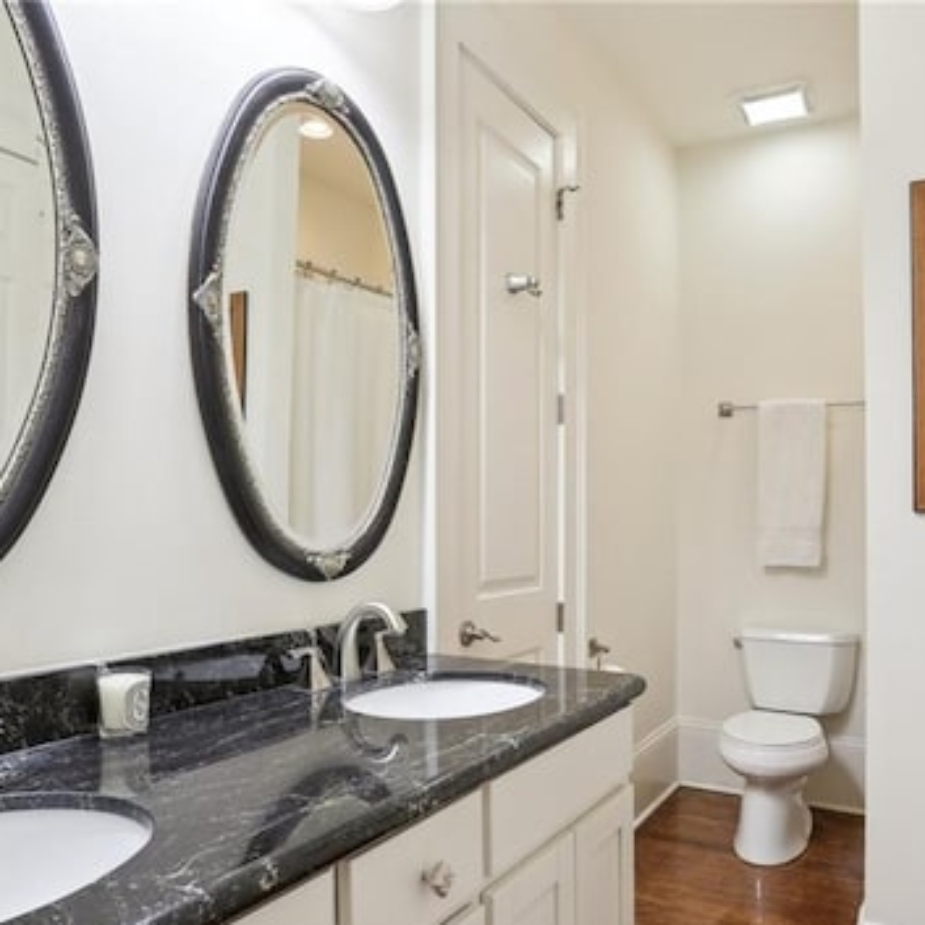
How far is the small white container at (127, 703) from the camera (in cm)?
121.0
